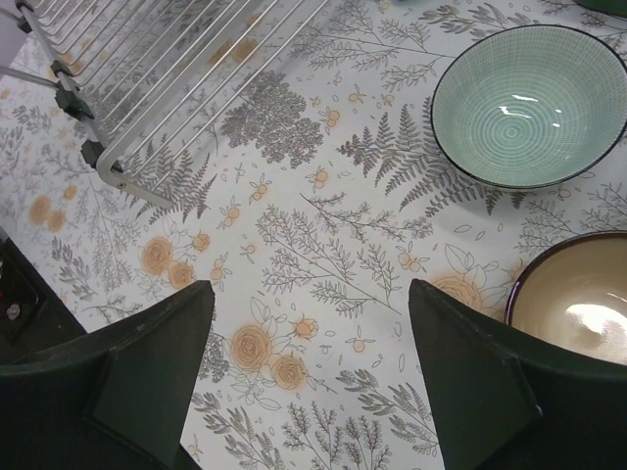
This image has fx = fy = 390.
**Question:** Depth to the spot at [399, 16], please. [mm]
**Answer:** 352 mm

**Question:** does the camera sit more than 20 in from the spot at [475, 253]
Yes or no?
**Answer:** no

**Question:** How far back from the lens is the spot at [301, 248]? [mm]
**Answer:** 338 mm

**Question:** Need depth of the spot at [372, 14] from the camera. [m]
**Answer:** 0.364 m

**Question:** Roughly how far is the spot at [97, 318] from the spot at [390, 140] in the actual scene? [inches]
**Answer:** 13.8 in

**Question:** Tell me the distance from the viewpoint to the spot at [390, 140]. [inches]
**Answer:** 12.9 in

